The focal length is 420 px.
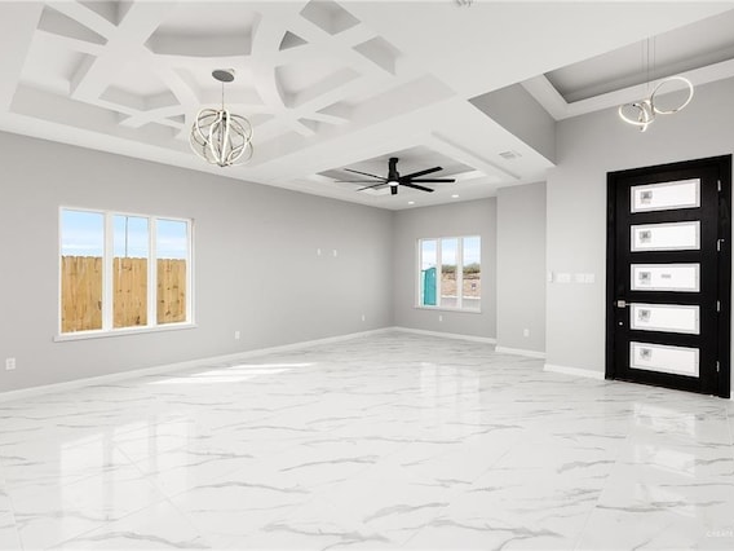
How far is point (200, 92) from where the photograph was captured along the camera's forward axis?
13.8 feet

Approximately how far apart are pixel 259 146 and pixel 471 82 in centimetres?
327

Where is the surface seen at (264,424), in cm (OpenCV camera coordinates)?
(-93, 135, 375)

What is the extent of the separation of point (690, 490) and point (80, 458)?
4159 millimetres

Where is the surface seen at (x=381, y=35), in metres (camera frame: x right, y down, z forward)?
(0.10, -1.62, 2.80)

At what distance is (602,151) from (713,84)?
1202mm

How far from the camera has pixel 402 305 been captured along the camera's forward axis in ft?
32.1

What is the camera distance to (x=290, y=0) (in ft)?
8.41

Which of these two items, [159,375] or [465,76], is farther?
[159,375]

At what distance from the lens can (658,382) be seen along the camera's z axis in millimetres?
4953

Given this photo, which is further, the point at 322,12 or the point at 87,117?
the point at 87,117

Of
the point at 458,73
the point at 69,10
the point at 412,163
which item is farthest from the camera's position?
the point at 412,163

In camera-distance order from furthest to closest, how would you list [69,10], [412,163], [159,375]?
[412,163] → [159,375] → [69,10]

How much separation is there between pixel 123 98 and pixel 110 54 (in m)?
1.14

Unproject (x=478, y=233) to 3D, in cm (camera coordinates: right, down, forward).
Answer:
(228, -86, 848)

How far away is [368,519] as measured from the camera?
2.31 metres

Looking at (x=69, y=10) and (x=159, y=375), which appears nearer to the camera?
(x=69, y=10)

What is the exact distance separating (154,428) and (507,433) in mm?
3055

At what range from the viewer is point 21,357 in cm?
456

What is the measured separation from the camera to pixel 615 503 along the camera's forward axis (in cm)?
247

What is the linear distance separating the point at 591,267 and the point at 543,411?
2.31 m

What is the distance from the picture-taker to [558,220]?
5734 mm

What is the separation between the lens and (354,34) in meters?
2.95
